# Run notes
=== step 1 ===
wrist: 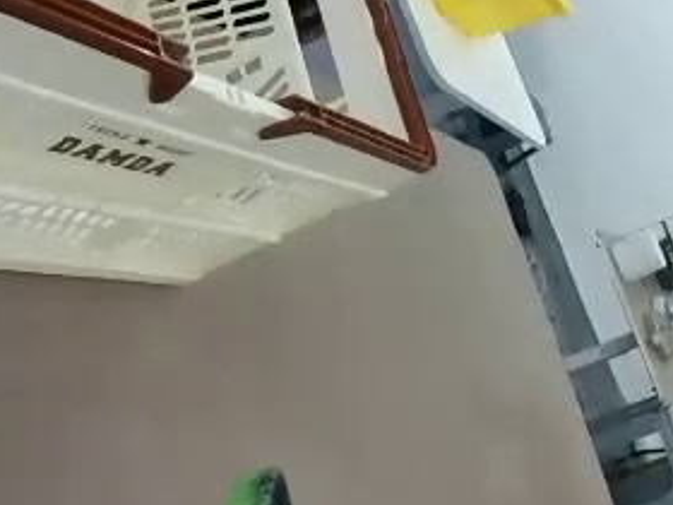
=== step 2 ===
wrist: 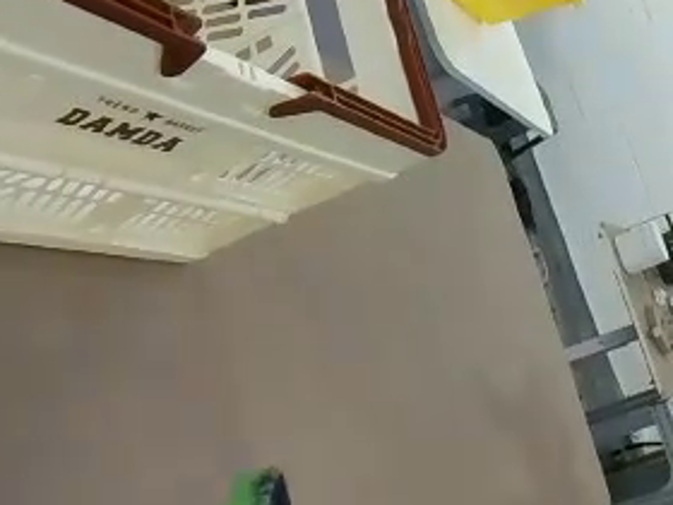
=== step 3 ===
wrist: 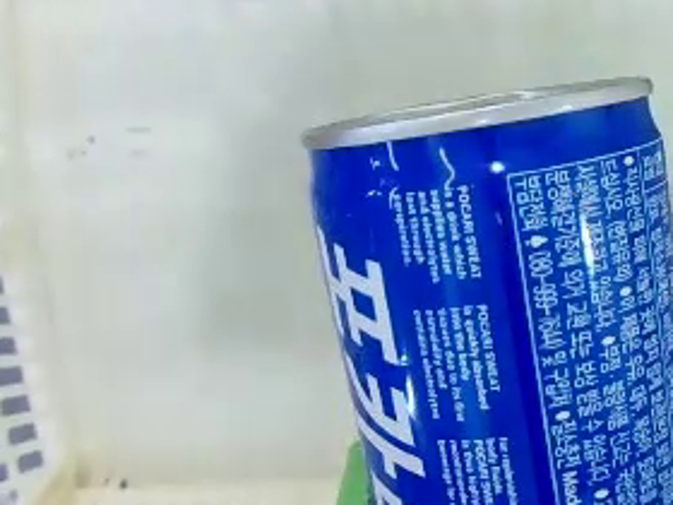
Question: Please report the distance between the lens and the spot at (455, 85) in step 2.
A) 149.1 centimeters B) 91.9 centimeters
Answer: A) 149.1 centimeters

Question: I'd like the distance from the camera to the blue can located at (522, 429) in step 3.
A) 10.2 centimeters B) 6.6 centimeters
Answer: A) 10.2 centimeters

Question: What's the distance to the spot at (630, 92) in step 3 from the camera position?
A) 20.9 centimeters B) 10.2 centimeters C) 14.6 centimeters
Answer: B) 10.2 centimeters

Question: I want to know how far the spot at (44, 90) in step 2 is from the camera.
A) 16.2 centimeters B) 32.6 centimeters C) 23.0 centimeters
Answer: B) 32.6 centimeters

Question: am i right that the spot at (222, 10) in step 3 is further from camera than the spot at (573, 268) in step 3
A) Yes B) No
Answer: A) Yes

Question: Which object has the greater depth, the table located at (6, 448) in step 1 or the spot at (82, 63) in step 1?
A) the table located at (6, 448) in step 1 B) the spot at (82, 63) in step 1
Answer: A) the table located at (6, 448) in step 1

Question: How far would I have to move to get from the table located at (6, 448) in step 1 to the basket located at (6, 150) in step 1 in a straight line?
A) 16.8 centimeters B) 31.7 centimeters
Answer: A) 16.8 centimeters

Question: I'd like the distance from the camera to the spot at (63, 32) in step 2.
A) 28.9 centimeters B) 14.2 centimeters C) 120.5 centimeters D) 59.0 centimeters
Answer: A) 28.9 centimeters

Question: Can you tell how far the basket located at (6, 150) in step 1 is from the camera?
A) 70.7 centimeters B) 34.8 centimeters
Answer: B) 34.8 centimeters

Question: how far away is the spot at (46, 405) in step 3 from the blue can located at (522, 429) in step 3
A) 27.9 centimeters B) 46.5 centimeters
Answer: A) 27.9 centimeters

